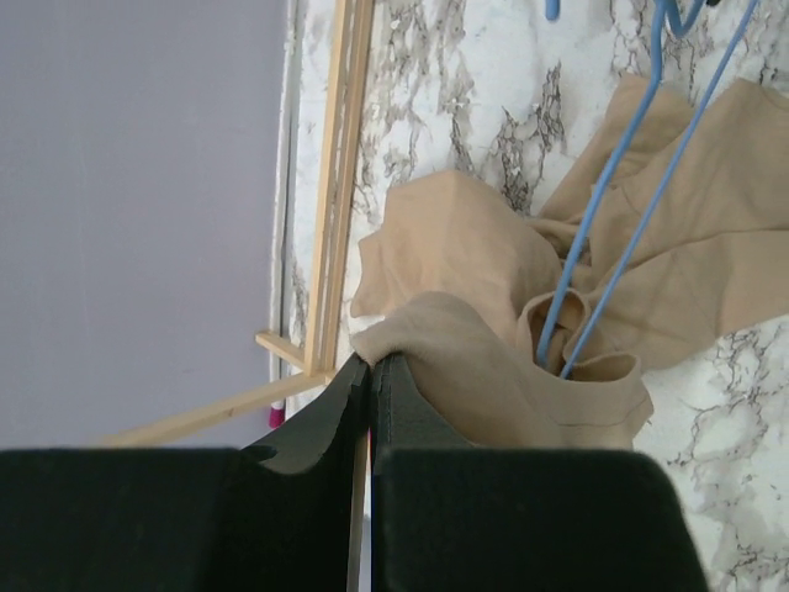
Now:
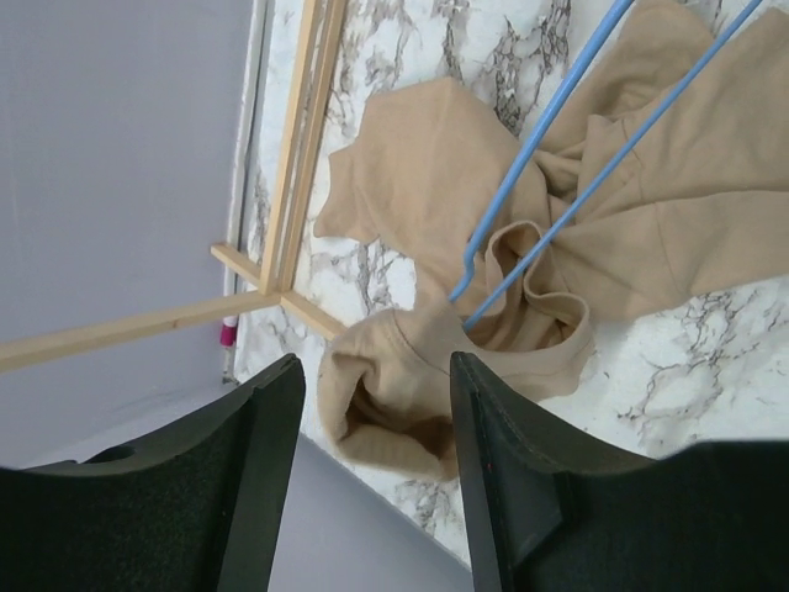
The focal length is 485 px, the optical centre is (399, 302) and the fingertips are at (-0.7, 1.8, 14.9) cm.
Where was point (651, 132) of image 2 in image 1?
[650, 193]
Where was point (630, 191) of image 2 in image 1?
[641, 247]
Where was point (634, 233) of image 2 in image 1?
[650, 285]
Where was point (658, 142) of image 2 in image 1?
[659, 201]
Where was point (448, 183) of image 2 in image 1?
[467, 258]
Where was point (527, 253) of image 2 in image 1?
[551, 315]
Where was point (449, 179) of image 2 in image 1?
[467, 255]
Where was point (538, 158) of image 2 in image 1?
[548, 227]
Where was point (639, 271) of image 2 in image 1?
[661, 320]
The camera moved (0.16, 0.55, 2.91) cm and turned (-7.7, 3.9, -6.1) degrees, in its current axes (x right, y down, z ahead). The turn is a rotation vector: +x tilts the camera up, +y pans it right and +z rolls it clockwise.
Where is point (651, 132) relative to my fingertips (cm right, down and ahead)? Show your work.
In image 1: (650, 193)
Lens distortion: small, but the shift is too small to rely on once the turn is undone
Depth ≈ 30.8 cm
Right of the camera ≈ 16.2 cm
Down from the camera ≈ -10.9 cm
Offset = (right, down, depth) − fingertips = (16.2, -10.9, 30.8) − (-0.7, 1.8, 14.9) = (16.9, -12.7, 15.9) cm
Between the fingers? no
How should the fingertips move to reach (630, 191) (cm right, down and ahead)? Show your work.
In image 1: (641, 247)
Lens distortion: small
With the camera's turn undone = (641, 247) rotated by (7.7, -3.9, 6.1) degrees = (613, 207)
Disparity in x = 613 − 630 = -17 px
Pixels from centre = 613 − 399 = 214 px
Depth = (focal length × move right − pixels from centre × move ahead) ÷ disparity = (485 × 0.16 − 214 × 2.91) ÷ (-17) = (77.6 − 622.74) ÷ (-17) = -545.14 ÷ (-17) = 32.1 cm
Right of the camera ≈ 15.5 cm
Down from the camera ≈ -7.4 cm
Offset = (right, down, depth) − fingertips = (15.5, -7.4, 32.1) − (-0.7, 1.8, 14.9) = (16.2, -9.2, 17.2) cm
Between the fingers? no
